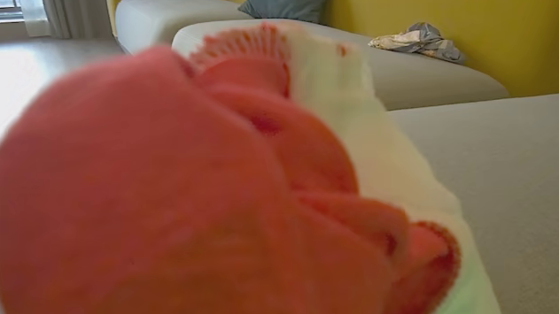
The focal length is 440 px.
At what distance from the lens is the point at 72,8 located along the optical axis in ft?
10.762

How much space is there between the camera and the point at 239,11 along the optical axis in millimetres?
1929

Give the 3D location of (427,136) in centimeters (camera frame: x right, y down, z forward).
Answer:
(19.6, -2.6, 58.6)

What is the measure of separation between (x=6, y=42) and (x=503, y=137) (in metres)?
3.470

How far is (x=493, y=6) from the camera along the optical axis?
1109 millimetres

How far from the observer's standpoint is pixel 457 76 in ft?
3.251

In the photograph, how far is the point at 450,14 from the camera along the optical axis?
1219mm

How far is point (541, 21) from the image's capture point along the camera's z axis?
1.009 metres

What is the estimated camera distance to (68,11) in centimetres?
327.6

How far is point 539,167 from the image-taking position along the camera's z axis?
497mm

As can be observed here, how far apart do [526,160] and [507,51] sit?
65.8cm

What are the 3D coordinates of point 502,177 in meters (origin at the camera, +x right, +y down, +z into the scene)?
(0.242, 0.023, 0.470)

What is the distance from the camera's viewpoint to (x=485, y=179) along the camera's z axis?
1.512 ft

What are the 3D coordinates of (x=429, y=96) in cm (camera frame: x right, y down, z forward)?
(31.3, -12.3, 93.2)
